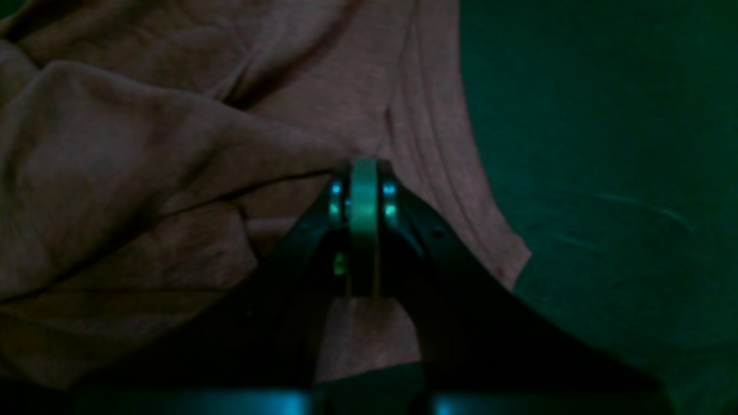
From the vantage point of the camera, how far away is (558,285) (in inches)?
5.62

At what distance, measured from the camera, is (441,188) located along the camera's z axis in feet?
0.45

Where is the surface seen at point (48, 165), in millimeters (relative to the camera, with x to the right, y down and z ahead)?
(-137, -18, 133)

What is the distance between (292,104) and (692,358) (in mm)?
218

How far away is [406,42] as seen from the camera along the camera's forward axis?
135 mm

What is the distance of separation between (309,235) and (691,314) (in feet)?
0.59

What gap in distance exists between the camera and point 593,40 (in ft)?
0.44

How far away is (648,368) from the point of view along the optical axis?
14.6 centimetres

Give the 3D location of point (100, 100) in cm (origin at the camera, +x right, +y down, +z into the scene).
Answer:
(-11.4, -4.6, 13.3)

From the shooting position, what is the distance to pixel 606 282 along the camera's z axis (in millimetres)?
143

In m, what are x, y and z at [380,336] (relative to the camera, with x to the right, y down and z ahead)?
(0.005, 0.056, 0.139)

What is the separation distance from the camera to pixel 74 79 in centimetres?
13.3

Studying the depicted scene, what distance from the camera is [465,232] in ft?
0.45

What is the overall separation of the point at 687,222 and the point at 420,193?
122 millimetres

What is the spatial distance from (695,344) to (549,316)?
7.2cm

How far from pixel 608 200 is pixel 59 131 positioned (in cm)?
24.1

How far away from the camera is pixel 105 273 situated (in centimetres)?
13.6

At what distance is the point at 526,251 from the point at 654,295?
6.5cm
